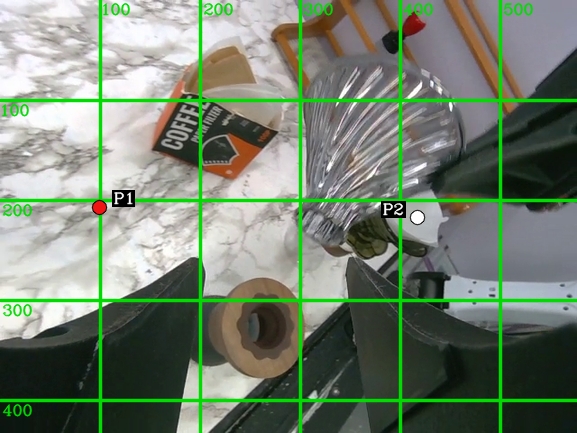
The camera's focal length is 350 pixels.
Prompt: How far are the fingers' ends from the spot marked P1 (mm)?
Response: 374

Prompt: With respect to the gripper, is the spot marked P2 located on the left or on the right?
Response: right

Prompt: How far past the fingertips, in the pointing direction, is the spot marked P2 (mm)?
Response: 197

